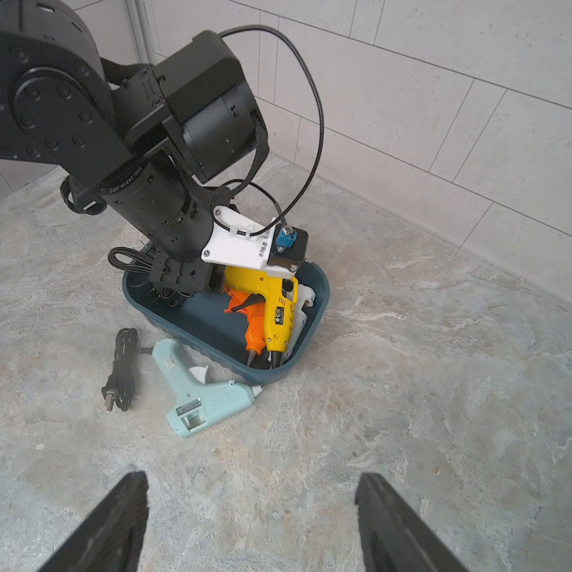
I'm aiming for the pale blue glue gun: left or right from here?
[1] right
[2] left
2
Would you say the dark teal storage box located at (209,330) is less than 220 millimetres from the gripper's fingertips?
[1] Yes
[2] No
2
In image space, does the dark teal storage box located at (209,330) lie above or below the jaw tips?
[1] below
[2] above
2
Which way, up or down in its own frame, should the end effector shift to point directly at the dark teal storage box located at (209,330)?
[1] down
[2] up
1
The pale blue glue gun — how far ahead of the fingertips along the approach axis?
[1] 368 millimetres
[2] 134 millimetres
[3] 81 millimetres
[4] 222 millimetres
4
